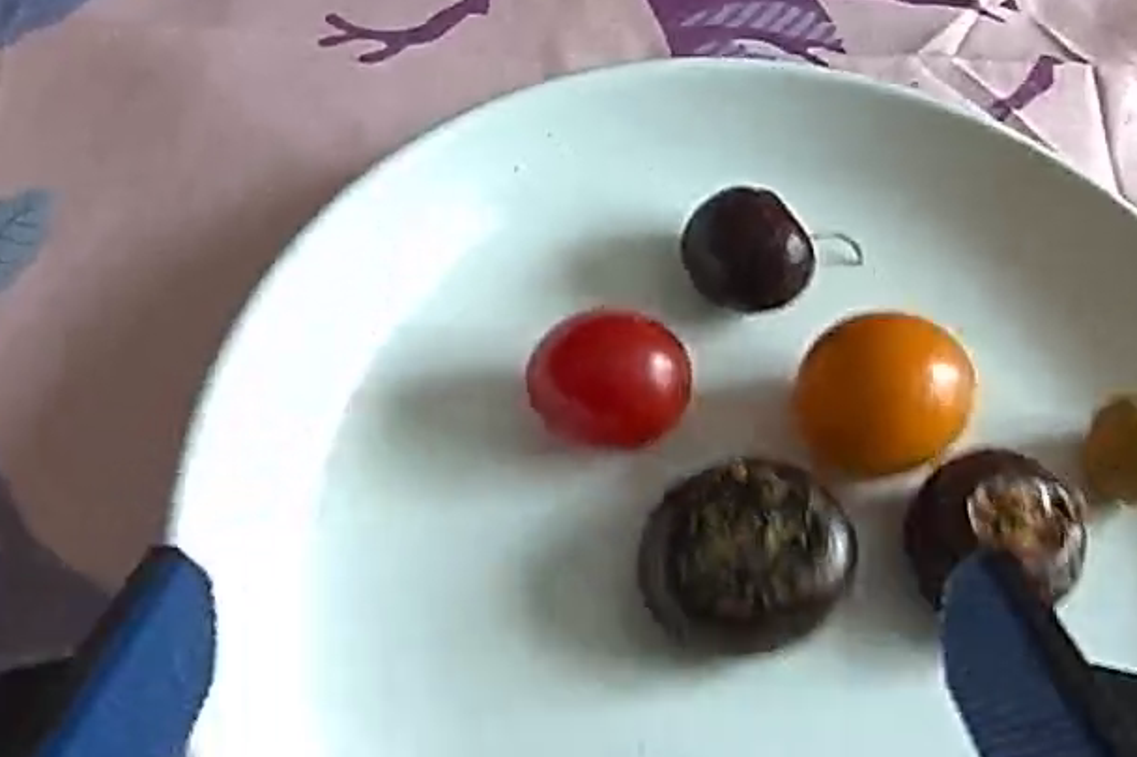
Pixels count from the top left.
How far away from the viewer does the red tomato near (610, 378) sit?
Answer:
Roughly 22.2 centimeters from the viewpoint.
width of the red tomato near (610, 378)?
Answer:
My estimate is 3.3 centimeters.
